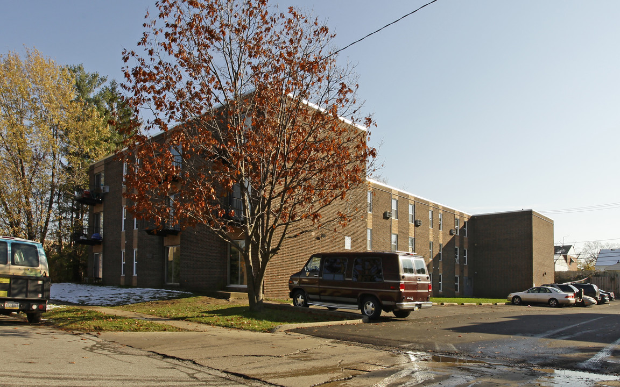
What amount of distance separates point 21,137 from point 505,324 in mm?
28945

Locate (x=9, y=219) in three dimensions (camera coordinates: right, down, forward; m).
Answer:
(-18.45, 1.57, 30.34)

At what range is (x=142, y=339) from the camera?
1101 cm

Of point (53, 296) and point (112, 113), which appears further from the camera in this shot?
point (53, 296)

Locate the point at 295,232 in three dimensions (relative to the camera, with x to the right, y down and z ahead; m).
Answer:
(-0.67, 1.84, 23.33)

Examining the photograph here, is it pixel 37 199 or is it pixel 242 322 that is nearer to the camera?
pixel 242 322

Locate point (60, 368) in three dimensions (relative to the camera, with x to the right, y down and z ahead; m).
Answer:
(-3.83, 2.68, 7.55)

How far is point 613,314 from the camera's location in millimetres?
22828

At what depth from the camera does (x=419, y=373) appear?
25.3 feet

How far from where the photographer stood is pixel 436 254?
139ft

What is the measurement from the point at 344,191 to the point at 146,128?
603cm

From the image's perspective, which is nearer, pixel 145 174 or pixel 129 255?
pixel 145 174

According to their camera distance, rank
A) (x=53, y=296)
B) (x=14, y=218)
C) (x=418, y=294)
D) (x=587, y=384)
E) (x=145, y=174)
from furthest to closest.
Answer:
1. (x=14, y=218)
2. (x=53, y=296)
3. (x=418, y=294)
4. (x=145, y=174)
5. (x=587, y=384)

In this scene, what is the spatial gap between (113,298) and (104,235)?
42.1ft

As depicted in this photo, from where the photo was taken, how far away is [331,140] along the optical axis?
14.6m

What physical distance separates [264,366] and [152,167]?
767 centimetres

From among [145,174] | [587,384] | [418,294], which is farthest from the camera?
[418,294]

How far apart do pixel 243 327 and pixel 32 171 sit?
24.3 metres

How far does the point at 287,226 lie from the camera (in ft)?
51.9

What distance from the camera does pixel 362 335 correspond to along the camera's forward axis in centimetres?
1211

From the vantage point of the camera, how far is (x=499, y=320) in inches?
671

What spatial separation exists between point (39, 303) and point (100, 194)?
74.8 feet

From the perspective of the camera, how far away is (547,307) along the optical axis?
31.0m
